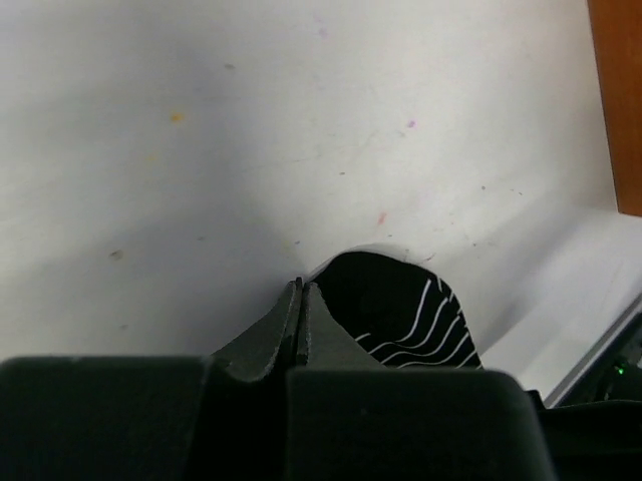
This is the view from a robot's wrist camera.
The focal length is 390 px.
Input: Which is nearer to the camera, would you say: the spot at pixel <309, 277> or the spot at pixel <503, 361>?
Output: The spot at pixel <309, 277> is nearer the lens.
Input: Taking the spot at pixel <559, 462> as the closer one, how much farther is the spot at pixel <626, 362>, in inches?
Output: Around 9.0 inches deeper.
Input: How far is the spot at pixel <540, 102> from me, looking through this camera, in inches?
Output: Roughly 8.6 inches.
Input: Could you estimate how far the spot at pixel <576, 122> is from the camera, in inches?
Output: 9.8 inches.
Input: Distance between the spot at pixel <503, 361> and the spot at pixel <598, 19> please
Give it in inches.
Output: I get 8.7 inches.
